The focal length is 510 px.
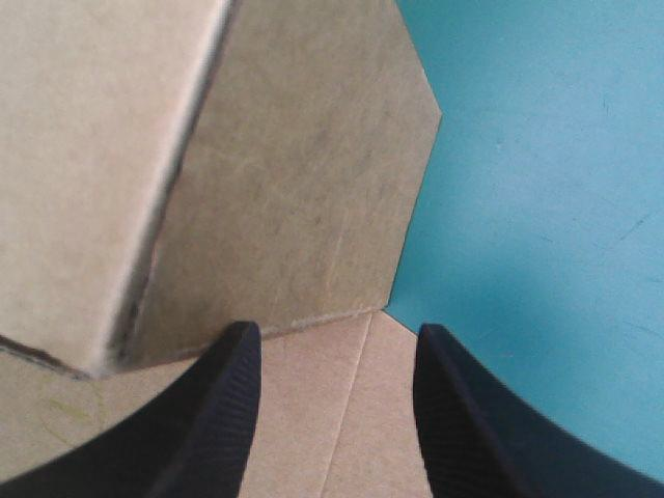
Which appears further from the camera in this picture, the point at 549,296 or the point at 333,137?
the point at 549,296

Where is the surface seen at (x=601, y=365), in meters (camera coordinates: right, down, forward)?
(0.115, 0.060, 0.220)

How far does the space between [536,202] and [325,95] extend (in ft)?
0.483

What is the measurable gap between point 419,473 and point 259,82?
8.29 inches

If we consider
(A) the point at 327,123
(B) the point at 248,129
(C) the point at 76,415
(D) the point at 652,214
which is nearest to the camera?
(B) the point at 248,129

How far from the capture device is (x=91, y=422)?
0.298 m

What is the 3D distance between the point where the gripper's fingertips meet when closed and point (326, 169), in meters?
0.048

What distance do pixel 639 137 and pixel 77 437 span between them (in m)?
0.332

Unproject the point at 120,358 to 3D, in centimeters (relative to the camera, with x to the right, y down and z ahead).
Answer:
(-3.4, 2.1, 8.3)

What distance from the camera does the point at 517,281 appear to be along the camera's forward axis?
0.233m

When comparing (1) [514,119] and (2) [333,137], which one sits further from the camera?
(1) [514,119]

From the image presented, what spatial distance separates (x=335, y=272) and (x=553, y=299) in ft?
0.378

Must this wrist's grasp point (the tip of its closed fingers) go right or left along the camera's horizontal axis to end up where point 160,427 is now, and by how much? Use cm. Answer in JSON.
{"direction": "left", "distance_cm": 2.6}

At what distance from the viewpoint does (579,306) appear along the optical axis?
22.4cm

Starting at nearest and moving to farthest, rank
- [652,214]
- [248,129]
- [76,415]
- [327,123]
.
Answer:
[248,129] → [327,123] → [652,214] → [76,415]

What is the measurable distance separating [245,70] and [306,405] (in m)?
0.206

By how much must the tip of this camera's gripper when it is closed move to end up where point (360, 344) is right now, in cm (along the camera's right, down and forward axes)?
(1.3, 2.7, 13.0)

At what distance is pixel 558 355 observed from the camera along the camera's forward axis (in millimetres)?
226

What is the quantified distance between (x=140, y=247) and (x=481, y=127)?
19.7 centimetres

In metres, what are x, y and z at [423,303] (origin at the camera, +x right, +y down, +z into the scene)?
(0.044, 0.038, 0.245)

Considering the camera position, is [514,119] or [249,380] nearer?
[249,380]

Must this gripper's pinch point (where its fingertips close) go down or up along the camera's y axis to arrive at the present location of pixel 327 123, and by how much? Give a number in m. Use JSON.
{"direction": "up", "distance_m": 0.057}

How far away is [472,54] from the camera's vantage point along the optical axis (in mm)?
246

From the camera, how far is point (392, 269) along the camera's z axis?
0.791 feet

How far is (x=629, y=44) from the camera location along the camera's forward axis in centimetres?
22.6

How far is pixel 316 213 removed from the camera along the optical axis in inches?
5.44

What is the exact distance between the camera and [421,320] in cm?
24.4
